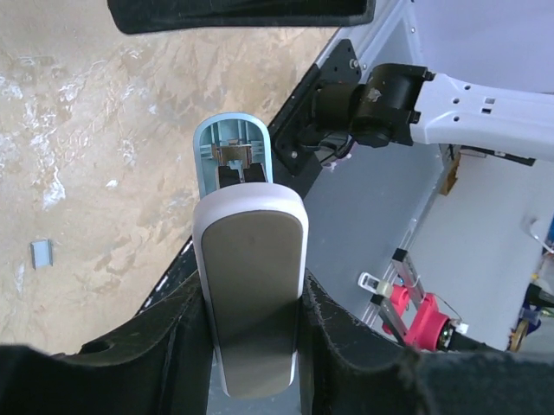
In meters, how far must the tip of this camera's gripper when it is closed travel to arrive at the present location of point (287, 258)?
0.043

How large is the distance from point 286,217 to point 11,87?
0.258 m

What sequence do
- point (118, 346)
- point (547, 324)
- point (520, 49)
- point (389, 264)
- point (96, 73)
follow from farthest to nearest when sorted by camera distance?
1. point (547, 324)
2. point (389, 264)
3. point (520, 49)
4. point (96, 73)
5. point (118, 346)

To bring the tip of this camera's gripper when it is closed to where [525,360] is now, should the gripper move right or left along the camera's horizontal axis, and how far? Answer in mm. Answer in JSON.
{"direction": "right", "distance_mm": 30}

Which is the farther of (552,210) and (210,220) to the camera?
(552,210)

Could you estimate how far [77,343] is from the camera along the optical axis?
0.339 meters

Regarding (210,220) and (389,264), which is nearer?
(210,220)

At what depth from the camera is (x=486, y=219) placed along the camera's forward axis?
2483 millimetres

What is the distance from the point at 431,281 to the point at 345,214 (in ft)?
6.748

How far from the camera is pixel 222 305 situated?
11.3cm

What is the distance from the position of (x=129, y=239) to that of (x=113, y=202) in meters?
0.041

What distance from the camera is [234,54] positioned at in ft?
1.287

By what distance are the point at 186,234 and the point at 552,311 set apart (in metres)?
2.720

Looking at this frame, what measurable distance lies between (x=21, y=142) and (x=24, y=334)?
0.516 ft

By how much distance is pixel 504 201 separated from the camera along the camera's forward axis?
2.491 m

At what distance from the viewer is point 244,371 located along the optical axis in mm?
129

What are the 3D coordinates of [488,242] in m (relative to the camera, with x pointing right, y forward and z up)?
(1.385, 2.414, -0.229)

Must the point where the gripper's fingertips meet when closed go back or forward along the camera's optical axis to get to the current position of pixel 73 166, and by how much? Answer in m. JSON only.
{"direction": "forward", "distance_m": 0.151}

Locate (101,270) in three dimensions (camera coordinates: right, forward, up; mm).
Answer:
(-161, 340, -58)

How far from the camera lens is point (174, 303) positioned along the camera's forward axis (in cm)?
9.9

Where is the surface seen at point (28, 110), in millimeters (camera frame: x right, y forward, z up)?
(-179, 267, 70)

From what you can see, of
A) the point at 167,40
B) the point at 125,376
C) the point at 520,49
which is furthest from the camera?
the point at 520,49

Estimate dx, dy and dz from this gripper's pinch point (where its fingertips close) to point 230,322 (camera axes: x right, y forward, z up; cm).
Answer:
(-0.7, -3.1, -1.1)

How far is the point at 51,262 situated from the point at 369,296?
0.650m

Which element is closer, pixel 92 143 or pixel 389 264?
pixel 92 143

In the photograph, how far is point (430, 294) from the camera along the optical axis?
1.025m

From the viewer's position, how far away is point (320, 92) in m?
0.482
